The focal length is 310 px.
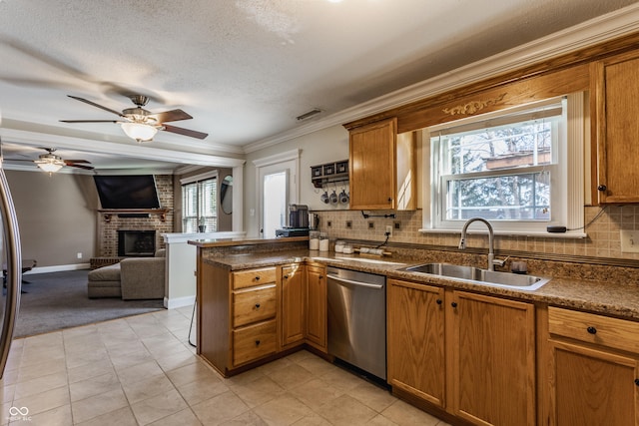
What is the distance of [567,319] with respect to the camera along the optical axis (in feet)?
4.76

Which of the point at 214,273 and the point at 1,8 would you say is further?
the point at 214,273

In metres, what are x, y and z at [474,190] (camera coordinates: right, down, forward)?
(1.30, -0.19, 2.57)

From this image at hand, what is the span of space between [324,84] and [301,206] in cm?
151

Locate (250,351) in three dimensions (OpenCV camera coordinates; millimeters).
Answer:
(-569, 1137, 2506)

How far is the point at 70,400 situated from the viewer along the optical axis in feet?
7.00

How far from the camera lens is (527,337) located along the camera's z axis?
5.15 feet

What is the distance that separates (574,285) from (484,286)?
19.8 inches

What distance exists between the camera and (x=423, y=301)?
1.98 metres

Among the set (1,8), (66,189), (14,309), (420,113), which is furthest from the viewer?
(66,189)

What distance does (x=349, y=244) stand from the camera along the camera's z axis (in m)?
3.33

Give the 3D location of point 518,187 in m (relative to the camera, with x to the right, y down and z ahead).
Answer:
(1.51, -0.20, 2.32)

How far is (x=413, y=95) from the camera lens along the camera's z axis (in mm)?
2768

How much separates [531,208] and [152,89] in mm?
3338

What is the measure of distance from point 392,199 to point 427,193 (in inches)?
14.2

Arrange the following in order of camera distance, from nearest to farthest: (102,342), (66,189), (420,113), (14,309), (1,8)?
(14,309) → (1,8) → (420,113) → (102,342) → (66,189)

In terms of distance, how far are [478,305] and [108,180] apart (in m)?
8.16

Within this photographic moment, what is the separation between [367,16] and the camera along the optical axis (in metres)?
1.84

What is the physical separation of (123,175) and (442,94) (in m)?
7.41

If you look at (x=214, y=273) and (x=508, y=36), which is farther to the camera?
(x=214, y=273)

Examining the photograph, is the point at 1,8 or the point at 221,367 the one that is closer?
the point at 1,8

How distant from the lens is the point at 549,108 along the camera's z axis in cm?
212

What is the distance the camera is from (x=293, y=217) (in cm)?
372
